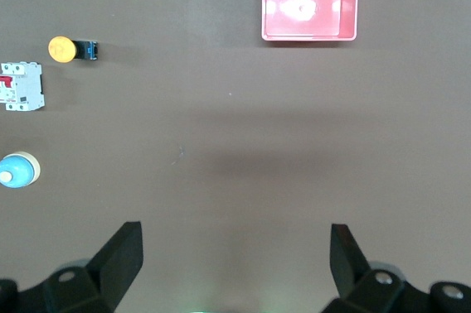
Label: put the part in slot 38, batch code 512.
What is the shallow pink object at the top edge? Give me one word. Tray
does the yellow button at pixel (66, 49) fall within 10 in of gripper tips
Yes or no? No.
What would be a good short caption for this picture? Gripper facing scattered parts on grey table
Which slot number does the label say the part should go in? The label says the part should go in slot 38.
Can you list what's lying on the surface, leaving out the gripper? Yellow button, circuit breaker, bottle, pink tray
